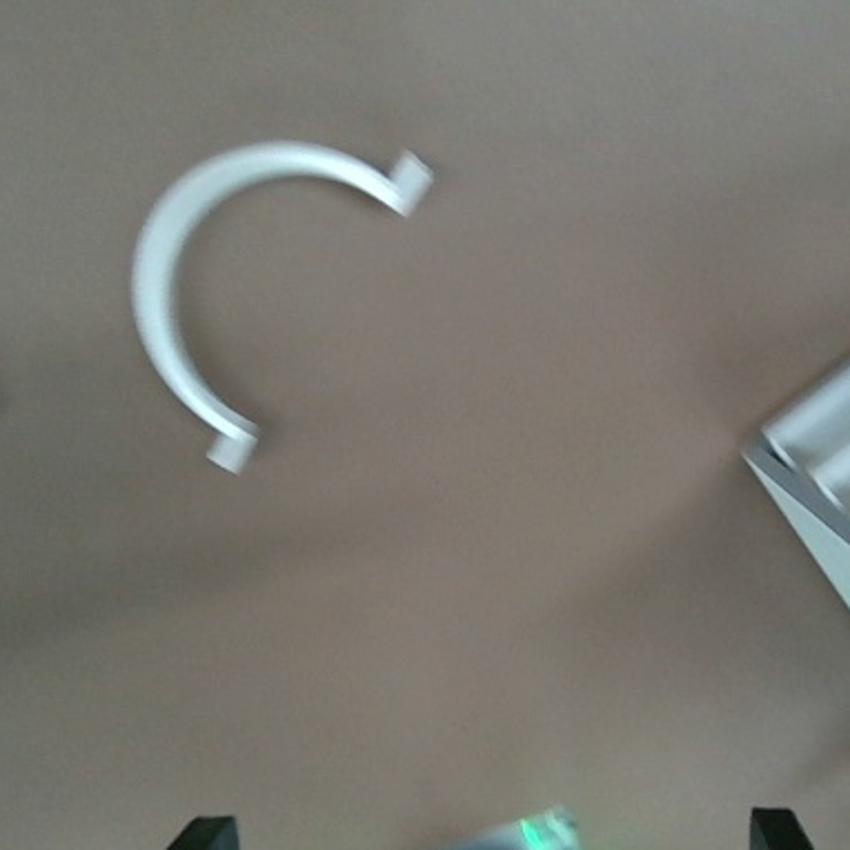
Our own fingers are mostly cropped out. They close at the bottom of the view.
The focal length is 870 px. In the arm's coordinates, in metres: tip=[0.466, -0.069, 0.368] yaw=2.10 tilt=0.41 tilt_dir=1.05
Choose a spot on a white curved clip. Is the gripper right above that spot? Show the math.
White curved clip: at (248, 165)
Where the gripper would land: (396, 346)
Error right in the image ≈ -0.066 m
Error up in the image ≈ 0.100 m
Image right, in the arm's axes = (cos(yaw), sin(yaw)) = (cos(2.10), sin(2.10)) = (-0.505, 0.863)
Image up, in the arm's axes = (-sin(yaw), cos(yaw)) = (-0.863, -0.505)
Move = error right × image right + error up × image up = -0.066 × (-0.505, 0.863) + 0.100 × (-0.863, -0.505) = (-0.053, -0.107) m
Goal = tip + move = (0.466, -0.069) + (-0.053, -0.107) = (0.413, -0.176) m
Length of the move = √((-0.053)² + (-0.107)²) = 0.119 m
Lined up (within 0.02 m)? 0.119 ≥ 0.02, so no
